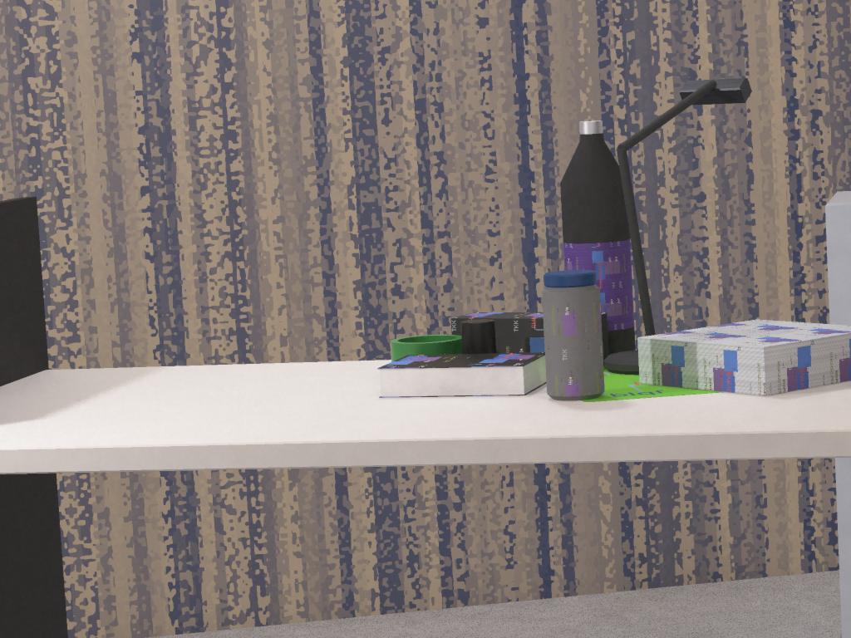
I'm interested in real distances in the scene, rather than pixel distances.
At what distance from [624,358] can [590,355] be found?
238 mm

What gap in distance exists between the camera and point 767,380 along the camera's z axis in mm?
2851

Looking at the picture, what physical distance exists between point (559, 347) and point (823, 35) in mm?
2891

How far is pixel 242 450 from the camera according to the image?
2.722 m

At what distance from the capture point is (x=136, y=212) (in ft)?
17.560

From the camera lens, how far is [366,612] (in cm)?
552.9

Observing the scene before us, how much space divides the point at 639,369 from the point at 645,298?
0.457 ft

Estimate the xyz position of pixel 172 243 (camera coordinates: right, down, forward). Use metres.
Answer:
(-0.544, -0.162, 5.373)

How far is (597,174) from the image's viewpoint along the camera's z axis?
3.228 meters

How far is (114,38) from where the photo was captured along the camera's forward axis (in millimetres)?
5310

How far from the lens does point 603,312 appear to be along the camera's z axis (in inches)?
126.21

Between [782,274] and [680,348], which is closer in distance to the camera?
[680,348]

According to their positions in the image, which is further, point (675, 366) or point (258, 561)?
point (258, 561)

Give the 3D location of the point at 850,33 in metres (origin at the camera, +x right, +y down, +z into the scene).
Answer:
(0.956, -0.642, 5.620)

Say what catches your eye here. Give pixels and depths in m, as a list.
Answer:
- jar (573, 335): 2.888 m
- book (463, 375): 2.993 m

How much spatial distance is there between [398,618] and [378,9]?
1331 mm

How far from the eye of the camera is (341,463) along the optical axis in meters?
2.700
